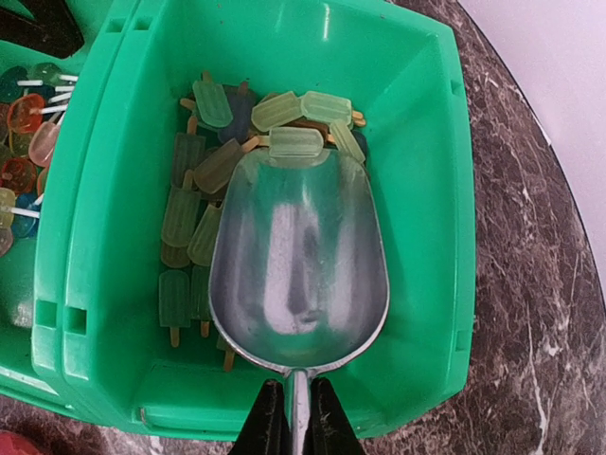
closer to camera: the point at x=289, y=22 or the point at x=368, y=141?
Should be the point at x=289, y=22.
Estimate the distance between the camera and the point at x=258, y=239. Measure in mm.
Looks like 113 millimetres.
For this image, is the point at x=105, y=30 less than 200 millimetres away from the camera?
yes
How far from the camera would you say the point at x=170, y=297 is in mm?
Around 134 millimetres.
Could you estimate how far the point at x=248, y=281 is from the camera in mm?
About 106 millimetres from the camera.
Estimate the camera's range to the point at x=451, y=184. Measure in mm.
Roughly 103 millimetres from the viewpoint.
